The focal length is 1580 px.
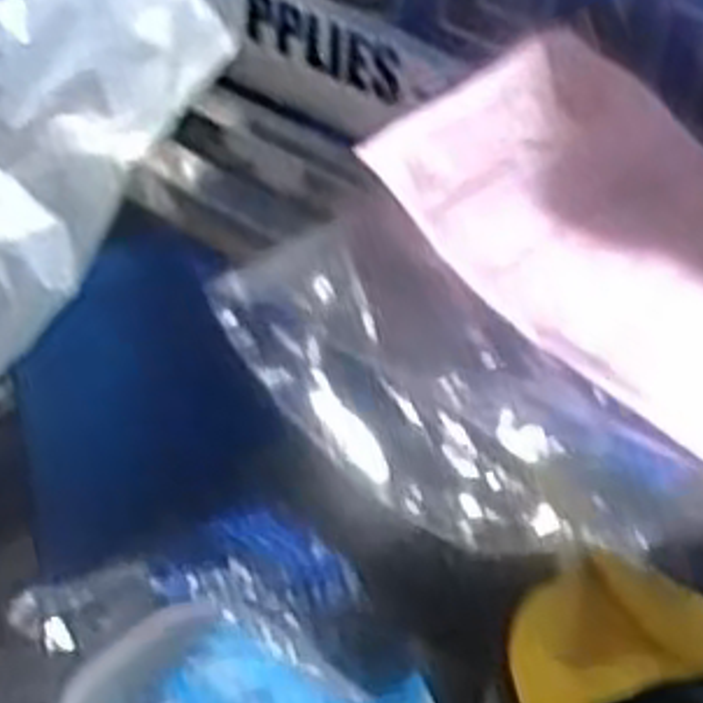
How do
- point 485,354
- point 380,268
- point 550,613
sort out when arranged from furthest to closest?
point 550,613 → point 380,268 → point 485,354

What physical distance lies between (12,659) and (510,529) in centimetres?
35.1

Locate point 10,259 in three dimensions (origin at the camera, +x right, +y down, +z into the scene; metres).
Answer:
(-0.172, -0.046, 0.799)

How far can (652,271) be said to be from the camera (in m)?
0.671

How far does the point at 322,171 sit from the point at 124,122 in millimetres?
105

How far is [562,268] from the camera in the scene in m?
0.683

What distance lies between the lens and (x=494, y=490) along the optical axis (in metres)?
0.644

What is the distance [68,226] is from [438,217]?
0.233 m

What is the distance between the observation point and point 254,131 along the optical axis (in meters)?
0.841

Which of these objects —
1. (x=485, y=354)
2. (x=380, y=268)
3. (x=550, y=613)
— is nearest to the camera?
(x=485, y=354)

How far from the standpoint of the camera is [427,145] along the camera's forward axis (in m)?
0.692

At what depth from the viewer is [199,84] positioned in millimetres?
825

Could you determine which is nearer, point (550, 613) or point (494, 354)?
point (494, 354)

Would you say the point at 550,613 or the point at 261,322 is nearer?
the point at 261,322

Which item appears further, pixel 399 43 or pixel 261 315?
pixel 399 43

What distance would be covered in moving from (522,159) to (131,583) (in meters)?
0.323

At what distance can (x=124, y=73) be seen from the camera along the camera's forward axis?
0.792 meters

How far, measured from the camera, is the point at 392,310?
686 mm

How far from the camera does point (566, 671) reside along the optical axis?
0.743 m

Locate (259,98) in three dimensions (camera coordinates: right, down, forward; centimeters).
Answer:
(-4.9, -13.3, 85.0)

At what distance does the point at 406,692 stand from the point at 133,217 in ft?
0.926

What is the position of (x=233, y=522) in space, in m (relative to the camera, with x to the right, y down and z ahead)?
(-0.067, 0.097, 0.890)

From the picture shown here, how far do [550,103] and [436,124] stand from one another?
59 millimetres
